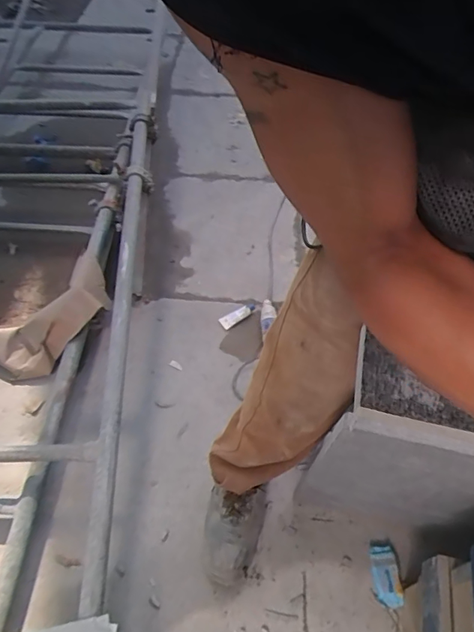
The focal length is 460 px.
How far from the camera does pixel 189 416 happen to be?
3.801 ft

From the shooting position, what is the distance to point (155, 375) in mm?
1217

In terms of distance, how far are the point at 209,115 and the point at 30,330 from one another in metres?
1.092

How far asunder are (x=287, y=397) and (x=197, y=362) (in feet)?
2.066

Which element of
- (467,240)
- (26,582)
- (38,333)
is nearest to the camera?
(467,240)

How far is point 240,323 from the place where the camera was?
1298mm

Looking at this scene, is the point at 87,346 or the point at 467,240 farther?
the point at 87,346

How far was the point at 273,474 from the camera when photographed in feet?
2.841

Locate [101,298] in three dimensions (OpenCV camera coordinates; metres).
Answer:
(-0.357, -0.047, 1.226)

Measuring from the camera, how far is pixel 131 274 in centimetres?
116.5

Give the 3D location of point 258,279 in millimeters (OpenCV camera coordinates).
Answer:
(66, -109, 1394)

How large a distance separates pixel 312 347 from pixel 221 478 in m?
0.425

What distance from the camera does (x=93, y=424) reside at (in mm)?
1161

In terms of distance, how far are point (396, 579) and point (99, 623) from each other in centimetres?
56.9

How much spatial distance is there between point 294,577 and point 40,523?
542mm

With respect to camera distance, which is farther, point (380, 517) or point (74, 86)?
point (74, 86)

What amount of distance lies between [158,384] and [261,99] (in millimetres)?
1022

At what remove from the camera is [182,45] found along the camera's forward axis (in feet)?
6.597

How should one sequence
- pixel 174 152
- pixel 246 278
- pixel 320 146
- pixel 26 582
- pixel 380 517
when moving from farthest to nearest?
pixel 174 152, pixel 246 278, pixel 380 517, pixel 26 582, pixel 320 146

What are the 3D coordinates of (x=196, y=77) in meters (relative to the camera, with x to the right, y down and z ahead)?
(-0.164, -0.969, 1.882)

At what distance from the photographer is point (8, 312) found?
1.327 meters

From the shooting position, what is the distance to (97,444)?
0.985 m

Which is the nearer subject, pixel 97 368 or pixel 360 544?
pixel 360 544
